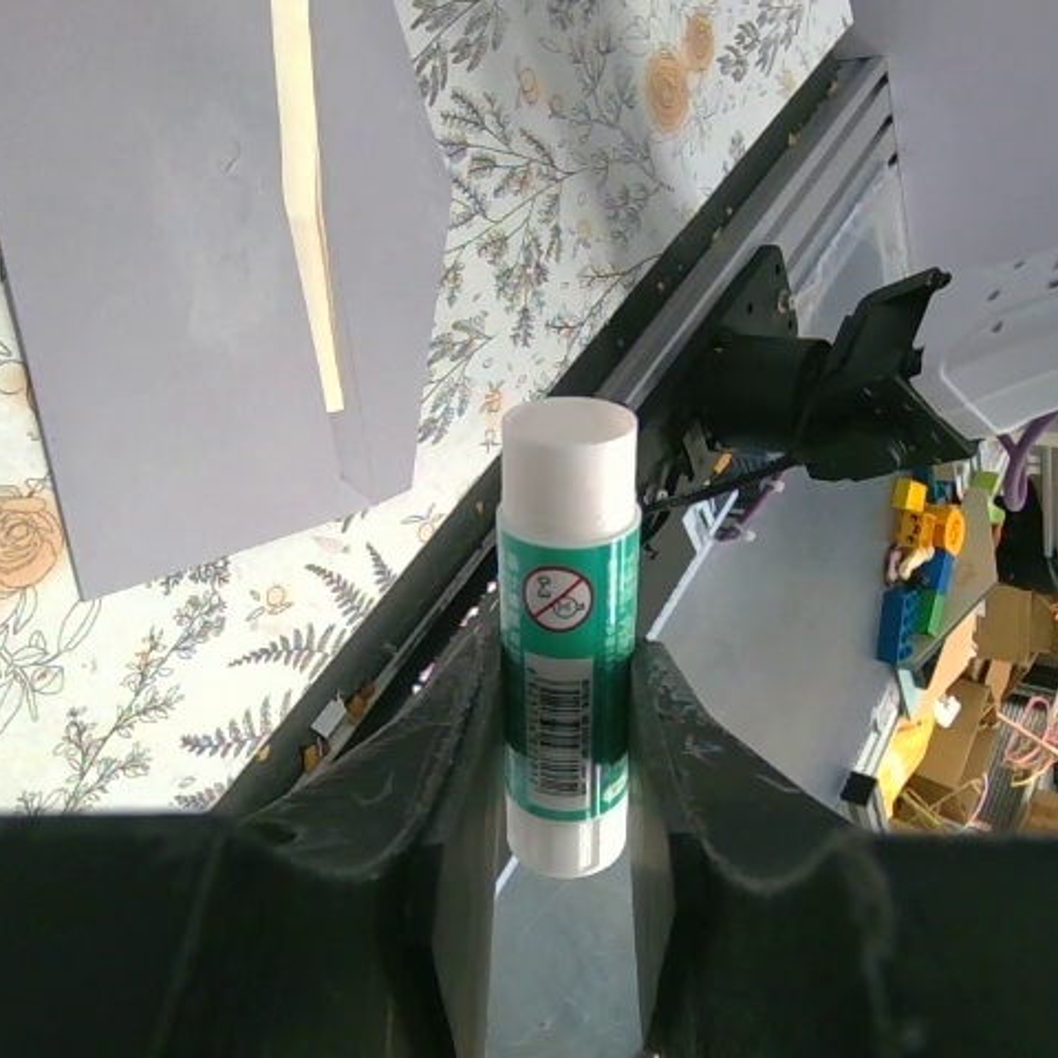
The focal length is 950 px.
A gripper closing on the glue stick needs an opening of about 0.018 m.
